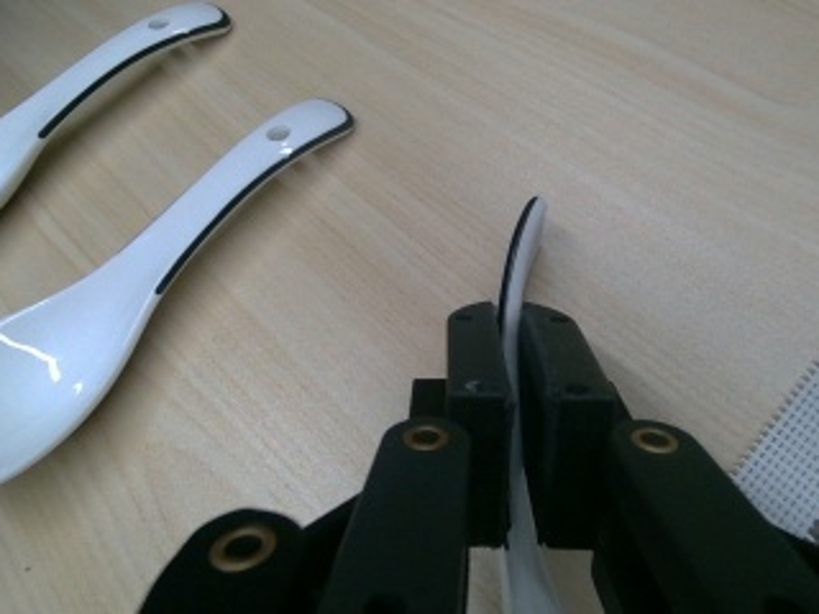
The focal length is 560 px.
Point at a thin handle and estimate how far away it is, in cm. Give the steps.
Pixel: (313, 121)
Edge pixels: (145, 265), (332, 102)
Size in the image = sqrt((332 - 145)^2 + (265 - 102)^2) = 248 px
Real size ≈ 6.5 cm
Distance from the camera = focal length * real size / size in the image = 560 * 6.5 / 248 = 14.7 cm
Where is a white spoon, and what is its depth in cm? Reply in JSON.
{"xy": [11, 387], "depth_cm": 12.5}
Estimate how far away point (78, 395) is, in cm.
12.5
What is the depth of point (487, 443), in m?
0.074
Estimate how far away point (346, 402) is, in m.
0.124
